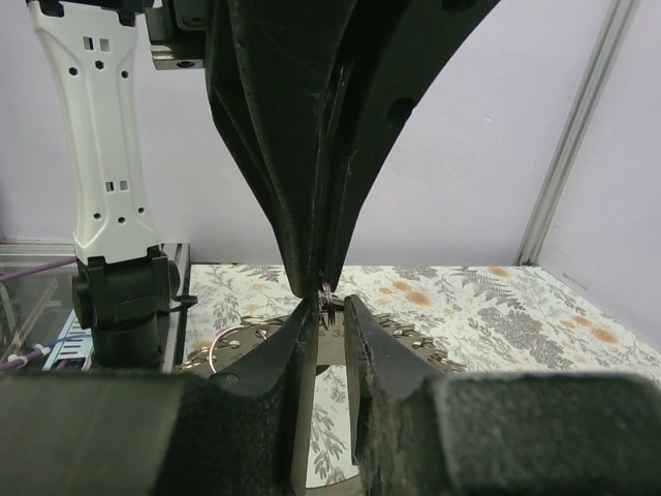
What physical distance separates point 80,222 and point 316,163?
0.312m

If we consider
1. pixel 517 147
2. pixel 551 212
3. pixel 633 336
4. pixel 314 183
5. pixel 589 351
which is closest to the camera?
pixel 314 183

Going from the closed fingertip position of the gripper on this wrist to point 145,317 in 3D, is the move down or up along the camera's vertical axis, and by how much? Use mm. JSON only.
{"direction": "down", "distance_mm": 47}

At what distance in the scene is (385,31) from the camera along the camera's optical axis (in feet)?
0.262

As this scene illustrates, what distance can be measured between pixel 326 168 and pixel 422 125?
0.663 m

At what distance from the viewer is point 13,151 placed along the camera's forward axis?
588mm

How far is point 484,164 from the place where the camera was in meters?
0.791

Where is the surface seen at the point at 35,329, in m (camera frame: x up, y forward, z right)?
(-0.091, 0.476, -0.356)

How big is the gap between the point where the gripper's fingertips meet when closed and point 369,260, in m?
0.683

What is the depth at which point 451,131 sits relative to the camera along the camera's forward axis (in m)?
0.743

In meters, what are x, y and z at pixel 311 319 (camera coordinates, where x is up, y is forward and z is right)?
(-0.020, 0.119, -0.007)

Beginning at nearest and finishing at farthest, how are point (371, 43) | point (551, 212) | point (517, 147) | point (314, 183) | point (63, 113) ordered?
point (371, 43) < point (314, 183) < point (63, 113) < point (517, 147) < point (551, 212)

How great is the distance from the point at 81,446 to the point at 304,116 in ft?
0.261

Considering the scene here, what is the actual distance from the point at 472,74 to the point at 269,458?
0.771 m

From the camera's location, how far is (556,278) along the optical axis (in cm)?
82.1

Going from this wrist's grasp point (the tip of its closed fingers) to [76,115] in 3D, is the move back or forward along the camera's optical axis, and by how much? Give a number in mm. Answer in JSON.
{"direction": "forward", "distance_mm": 149}

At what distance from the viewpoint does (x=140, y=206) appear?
0.353 metres

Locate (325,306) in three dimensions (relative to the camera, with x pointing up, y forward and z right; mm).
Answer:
(-19, 147, -3)

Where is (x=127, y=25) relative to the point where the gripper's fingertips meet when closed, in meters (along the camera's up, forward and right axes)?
(0.189, 0.150, -0.154)

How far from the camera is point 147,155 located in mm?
636

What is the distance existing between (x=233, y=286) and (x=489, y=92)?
0.561 m

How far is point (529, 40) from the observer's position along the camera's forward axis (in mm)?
698

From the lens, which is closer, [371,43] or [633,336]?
[371,43]

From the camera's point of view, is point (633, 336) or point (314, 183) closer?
point (314, 183)

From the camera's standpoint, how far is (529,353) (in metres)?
0.570

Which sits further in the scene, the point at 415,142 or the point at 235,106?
the point at 415,142

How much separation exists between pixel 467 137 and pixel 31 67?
2.287 feet
